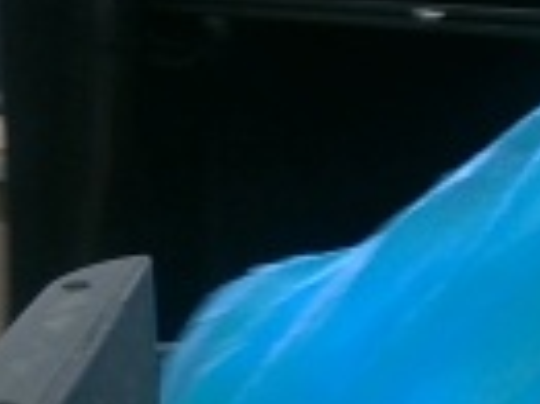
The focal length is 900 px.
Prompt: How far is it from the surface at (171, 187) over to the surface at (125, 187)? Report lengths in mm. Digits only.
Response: 83

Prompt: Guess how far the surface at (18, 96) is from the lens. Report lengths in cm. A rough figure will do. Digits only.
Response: 152

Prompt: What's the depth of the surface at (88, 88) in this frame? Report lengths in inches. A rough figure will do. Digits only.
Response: 61

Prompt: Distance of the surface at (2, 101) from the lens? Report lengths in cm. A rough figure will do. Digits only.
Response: 151

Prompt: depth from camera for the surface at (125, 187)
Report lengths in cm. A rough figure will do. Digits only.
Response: 162

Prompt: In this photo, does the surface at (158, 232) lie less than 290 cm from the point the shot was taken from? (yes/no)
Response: Yes

